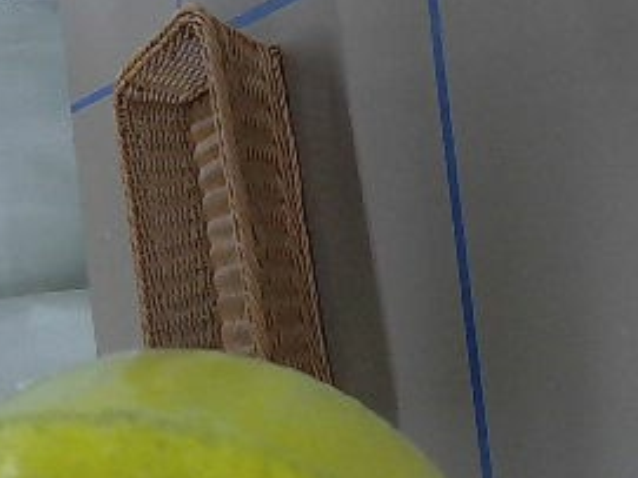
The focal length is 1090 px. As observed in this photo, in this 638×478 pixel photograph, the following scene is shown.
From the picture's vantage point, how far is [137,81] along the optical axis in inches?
36.11

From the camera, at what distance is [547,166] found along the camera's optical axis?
1.754 feet

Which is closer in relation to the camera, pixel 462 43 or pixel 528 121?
pixel 528 121

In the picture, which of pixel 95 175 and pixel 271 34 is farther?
pixel 95 175

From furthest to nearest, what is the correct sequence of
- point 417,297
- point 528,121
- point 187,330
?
point 187,330 → point 417,297 → point 528,121

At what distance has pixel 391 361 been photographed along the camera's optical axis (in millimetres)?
694

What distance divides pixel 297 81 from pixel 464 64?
0.661 ft

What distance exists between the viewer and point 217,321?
3.051ft

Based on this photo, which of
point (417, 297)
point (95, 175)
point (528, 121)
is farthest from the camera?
point (95, 175)

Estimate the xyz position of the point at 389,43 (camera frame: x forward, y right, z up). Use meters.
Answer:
(0.651, 0.043, 0.118)

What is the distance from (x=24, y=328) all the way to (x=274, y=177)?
1.034 meters

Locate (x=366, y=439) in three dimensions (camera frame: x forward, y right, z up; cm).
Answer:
(12.2, 0.5, -2.2)

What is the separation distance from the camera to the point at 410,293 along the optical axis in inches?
26.14

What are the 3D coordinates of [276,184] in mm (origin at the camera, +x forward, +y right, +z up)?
(754, -29, 38)

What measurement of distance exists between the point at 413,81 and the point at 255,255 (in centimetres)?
17.3

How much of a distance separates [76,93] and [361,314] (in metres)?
0.656

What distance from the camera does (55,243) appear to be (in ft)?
5.844

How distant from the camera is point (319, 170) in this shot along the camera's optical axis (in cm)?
75.0

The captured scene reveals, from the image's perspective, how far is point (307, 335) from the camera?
2.475 ft

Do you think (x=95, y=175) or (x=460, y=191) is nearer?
(x=460, y=191)

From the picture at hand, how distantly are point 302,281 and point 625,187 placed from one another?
312 millimetres

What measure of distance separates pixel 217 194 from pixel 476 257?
342 millimetres

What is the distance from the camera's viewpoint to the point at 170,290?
36.55 inches
